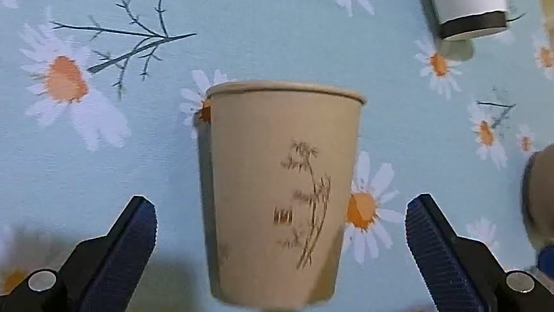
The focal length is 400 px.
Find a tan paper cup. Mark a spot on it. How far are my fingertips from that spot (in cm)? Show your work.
Where the fingertips would meet: at (282, 202), depth ≈ 13.1 cm
Tan paper cup: at (283, 143), depth ≈ 14.4 cm
Forward = object depth - fingertip depth = 14.4 - 13.1 = 1.3 cm
Right of the fingertips ≈ 0.0 cm
Down from the fingertips ≈ -1.8 cm
Total distance = √(forward² + right² + down²) = √(1.3² + 0.0² + (-1.8)²) = 2.2 cm
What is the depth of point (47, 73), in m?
0.160
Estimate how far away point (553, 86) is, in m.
0.399
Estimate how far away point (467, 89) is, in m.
0.303
